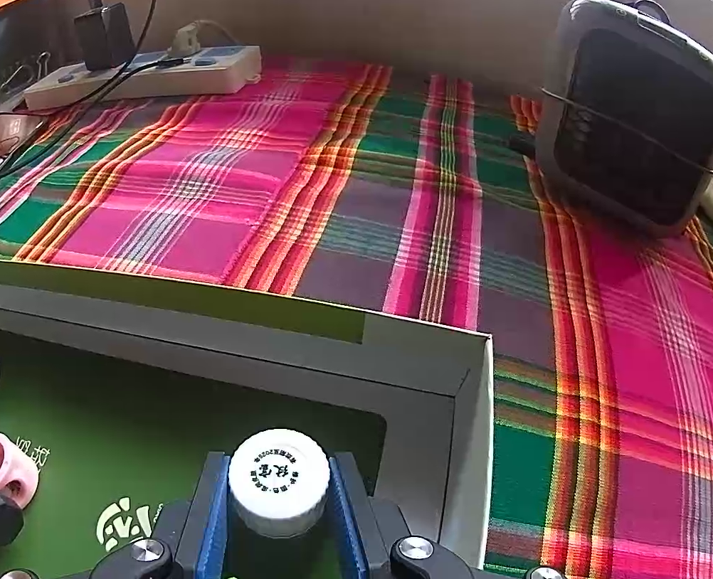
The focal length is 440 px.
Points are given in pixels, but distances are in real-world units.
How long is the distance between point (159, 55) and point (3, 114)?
163 mm

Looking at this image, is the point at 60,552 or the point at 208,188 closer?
the point at 60,552

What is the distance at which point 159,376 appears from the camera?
0.141m

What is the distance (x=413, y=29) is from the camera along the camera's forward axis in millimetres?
381

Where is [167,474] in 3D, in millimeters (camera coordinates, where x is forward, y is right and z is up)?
(117, -57, -57)

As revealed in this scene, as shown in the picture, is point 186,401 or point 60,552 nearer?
point 60,552

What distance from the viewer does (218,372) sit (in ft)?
0.469

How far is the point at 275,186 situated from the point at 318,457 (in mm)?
160

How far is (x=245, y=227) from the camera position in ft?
0.667

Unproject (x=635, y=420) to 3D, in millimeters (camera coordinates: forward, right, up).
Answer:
(148, 118, -47)

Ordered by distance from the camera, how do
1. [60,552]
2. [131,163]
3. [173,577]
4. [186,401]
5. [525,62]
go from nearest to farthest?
[173,577] → [60,552] → [186,401] → [131,163] → [525,62]

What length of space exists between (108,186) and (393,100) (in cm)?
22.3

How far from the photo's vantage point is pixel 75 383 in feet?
0.442

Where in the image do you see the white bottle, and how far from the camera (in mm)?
[277,481], 102 mm

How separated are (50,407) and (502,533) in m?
0.163

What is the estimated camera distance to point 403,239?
206 mm

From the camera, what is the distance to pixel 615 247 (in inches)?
8.90

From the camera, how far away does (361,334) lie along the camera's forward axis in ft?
0.425
